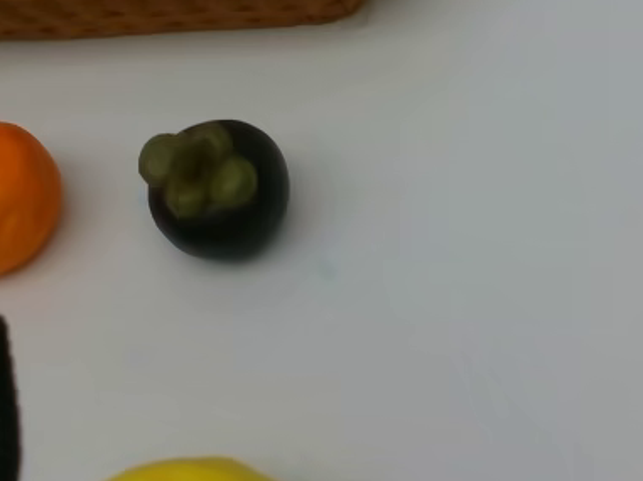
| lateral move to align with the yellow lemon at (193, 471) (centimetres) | left by 4.7 |
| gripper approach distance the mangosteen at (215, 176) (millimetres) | 280 |
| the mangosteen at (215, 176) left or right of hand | left |
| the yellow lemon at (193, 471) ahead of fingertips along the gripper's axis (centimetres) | 17.1 |
